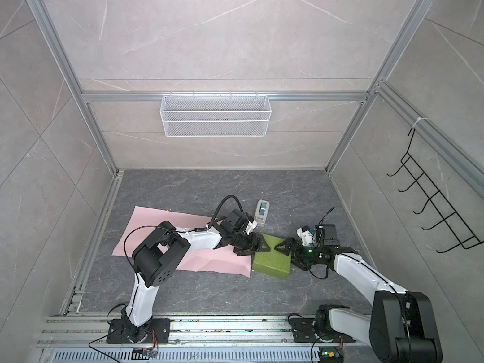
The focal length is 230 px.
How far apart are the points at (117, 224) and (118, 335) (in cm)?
44.6
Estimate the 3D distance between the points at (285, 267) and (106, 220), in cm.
80.6
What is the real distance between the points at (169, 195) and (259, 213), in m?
0.44
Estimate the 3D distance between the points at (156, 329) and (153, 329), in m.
0.01
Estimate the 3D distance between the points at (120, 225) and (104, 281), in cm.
24.5
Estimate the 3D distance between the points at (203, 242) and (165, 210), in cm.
48.6
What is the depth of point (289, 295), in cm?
82.8
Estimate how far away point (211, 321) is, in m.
0.78
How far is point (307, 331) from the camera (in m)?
0.74
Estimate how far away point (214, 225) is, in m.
0.72
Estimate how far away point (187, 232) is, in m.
0.57
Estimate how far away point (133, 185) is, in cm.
116.9
